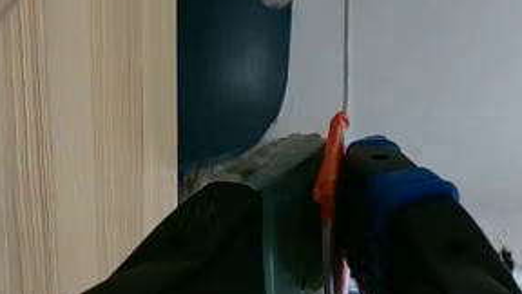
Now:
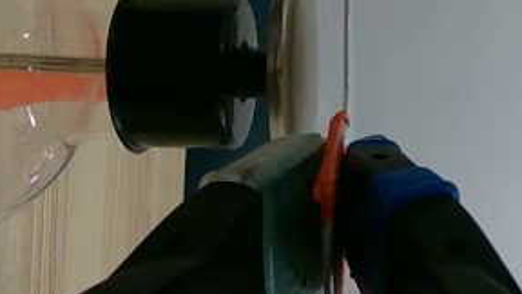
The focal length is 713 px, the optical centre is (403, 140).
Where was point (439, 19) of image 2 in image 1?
out of view
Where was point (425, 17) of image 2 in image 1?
out of view
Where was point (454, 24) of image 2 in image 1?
out of view
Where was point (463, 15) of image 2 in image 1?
out of view
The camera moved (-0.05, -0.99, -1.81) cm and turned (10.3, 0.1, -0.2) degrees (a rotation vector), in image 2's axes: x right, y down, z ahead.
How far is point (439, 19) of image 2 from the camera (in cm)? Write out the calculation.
Same point in image 1: out of view, so can't triangulate
Depth by eye ~ 129.8 cm
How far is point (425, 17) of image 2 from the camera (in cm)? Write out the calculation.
Same point in image 1: out of view, so can't triangulate
Depth by eye ~ 129.5 cm
